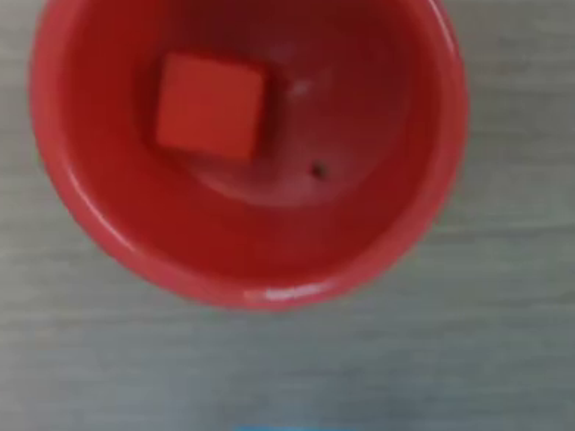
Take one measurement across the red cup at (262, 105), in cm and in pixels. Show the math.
True size ≈ 9.5 cm
Opposite edges: (31, 105), (466, 105)
Apparent size = 466 − 31 = 435 px
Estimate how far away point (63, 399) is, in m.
0.302
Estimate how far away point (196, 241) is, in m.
0.227
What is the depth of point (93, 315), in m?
0.292
